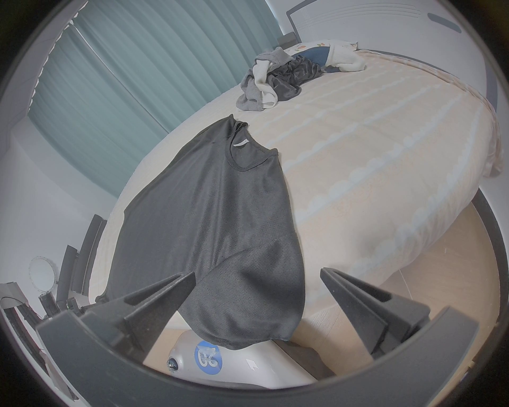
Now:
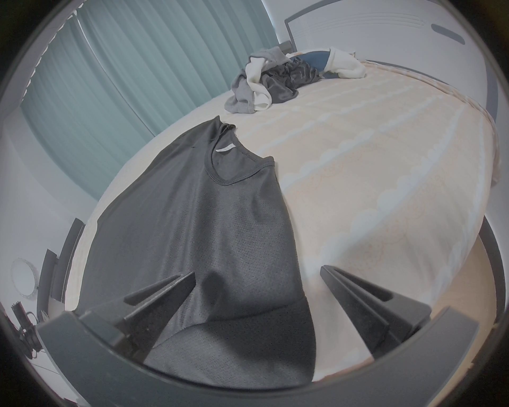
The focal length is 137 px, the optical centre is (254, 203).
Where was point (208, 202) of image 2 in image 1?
[231, 183]
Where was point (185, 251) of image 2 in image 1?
[217, 216]
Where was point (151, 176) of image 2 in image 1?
[176, 169]
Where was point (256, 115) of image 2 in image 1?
[264, 113]
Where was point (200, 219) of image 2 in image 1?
[226, 194]
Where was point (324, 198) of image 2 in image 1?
[311, 175]
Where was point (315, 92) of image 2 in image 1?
[315, 88]
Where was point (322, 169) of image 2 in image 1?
[312, 156]
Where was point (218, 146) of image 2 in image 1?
[235, 141]
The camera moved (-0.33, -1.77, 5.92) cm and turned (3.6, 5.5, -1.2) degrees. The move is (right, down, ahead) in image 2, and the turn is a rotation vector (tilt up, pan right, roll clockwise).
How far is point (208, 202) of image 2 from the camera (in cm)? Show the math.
In image 1: (231, 183)
Lens distortion: small
With the camera's turn undone = (231, 183) rotated by (-3.6, -5.5, 1.2) degrees = (218, 191)
Shift in y = 191 - 202 = -11 px
Pixels from centre = 191 - 203 = -12 px
Depth = (focal length * move down - pixels from centre * move ahead) / shift = (137 * (-1.77) - (-12) * 5.92) / (-11) = (-242.49 - (-71.04)) / (-11) = -171.45 / (-11) = 15.6 cm
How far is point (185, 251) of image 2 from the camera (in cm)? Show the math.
In image 1: (217, 216)
Lens distortion: too large to triangulate
Estimated depth ~ 12.0 cm
